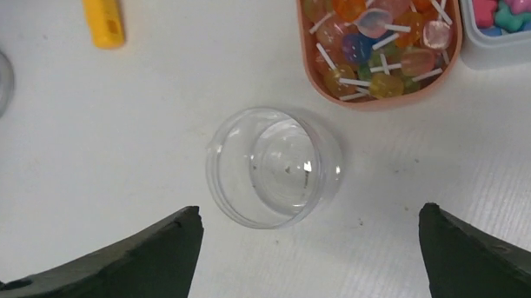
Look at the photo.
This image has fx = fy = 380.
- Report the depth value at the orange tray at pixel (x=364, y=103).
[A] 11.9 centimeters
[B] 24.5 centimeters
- B
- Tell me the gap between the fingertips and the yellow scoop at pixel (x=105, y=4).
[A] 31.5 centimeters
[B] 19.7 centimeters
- A
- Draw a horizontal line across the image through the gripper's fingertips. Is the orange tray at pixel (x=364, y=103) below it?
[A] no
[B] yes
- A
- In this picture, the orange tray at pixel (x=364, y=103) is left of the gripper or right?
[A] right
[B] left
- A
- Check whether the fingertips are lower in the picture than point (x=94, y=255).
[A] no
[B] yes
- A
